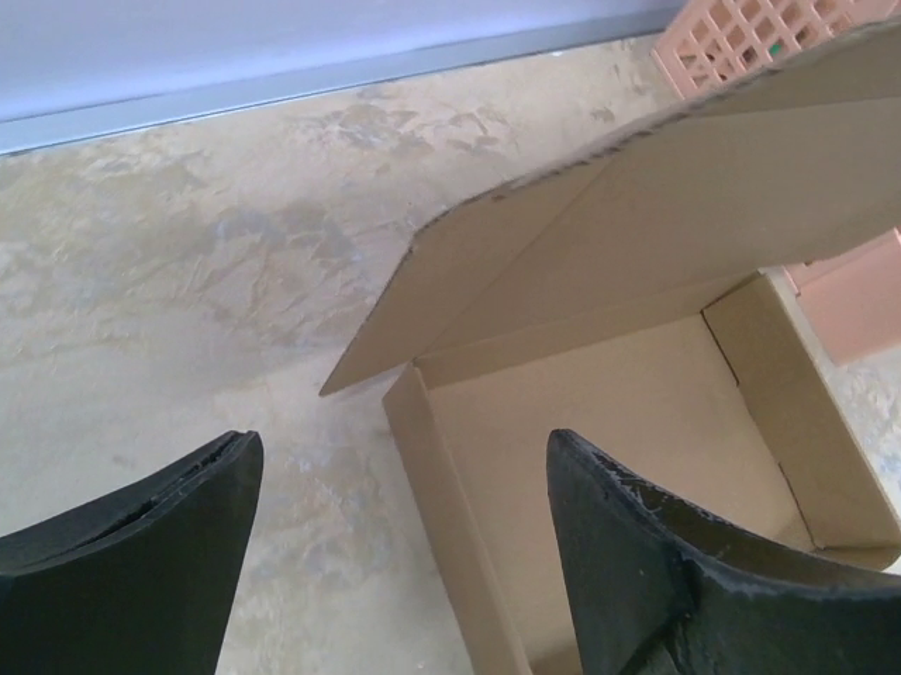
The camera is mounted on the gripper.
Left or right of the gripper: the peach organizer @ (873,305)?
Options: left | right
right
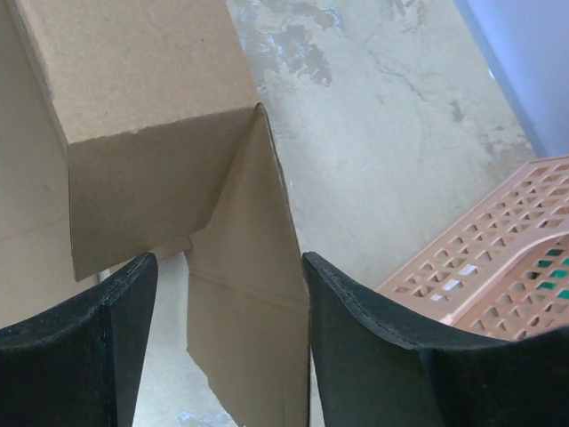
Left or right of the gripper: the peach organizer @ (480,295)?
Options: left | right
right
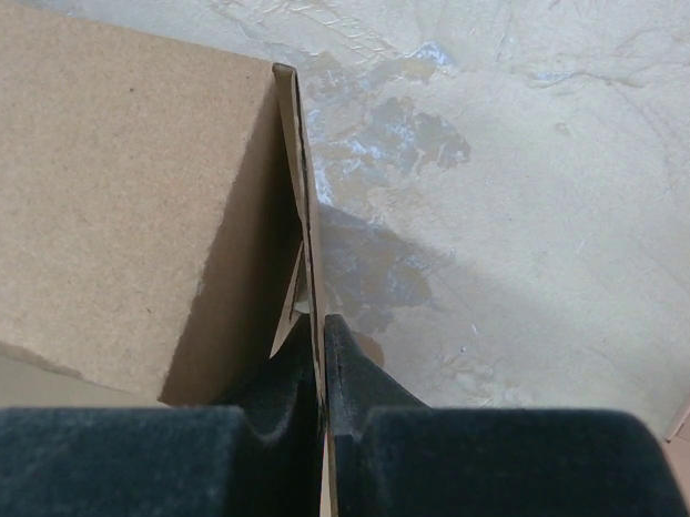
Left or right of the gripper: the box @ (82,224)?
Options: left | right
left
